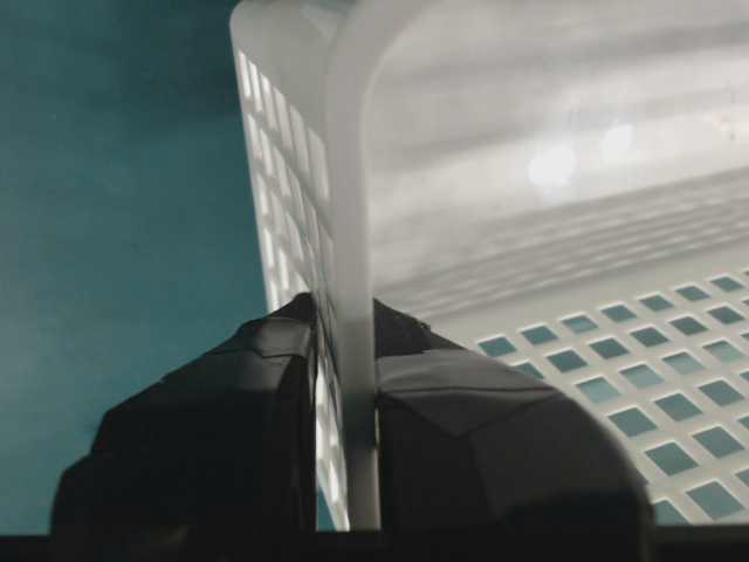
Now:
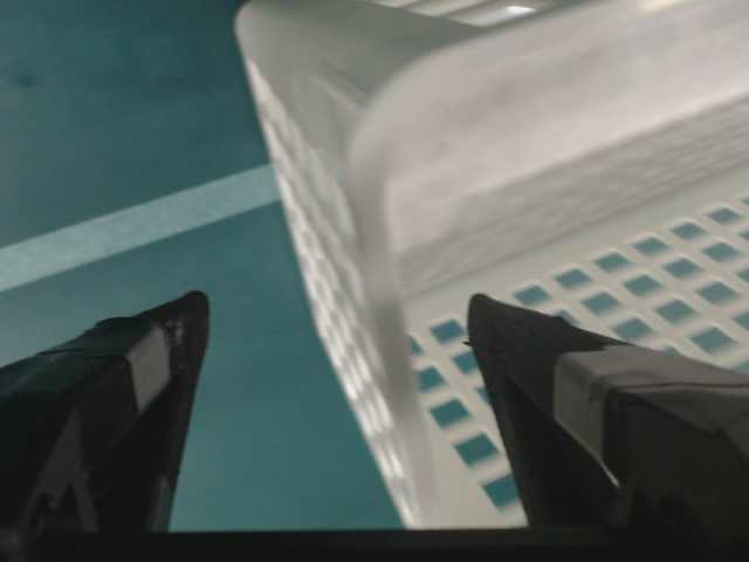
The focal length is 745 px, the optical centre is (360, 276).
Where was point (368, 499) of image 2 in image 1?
out of view
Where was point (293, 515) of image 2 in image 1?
out of view
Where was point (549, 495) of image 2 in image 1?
on the gripper
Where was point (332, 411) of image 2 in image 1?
out of view
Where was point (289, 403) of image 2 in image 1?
out of view
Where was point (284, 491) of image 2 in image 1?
out of view
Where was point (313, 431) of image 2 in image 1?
out of view
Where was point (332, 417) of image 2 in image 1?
out of view
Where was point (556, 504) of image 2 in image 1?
on the gripper
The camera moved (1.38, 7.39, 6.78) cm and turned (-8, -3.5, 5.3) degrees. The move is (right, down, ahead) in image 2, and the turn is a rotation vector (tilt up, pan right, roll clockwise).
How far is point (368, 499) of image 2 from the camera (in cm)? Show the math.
Same point in image 1: out of view, so can't triangulate
Depth by eye: about 31.1 cm
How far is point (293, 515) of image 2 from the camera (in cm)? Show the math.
Same point in image 1: out of view, so can't triangulate
Depth by eye: about 29.9 cm
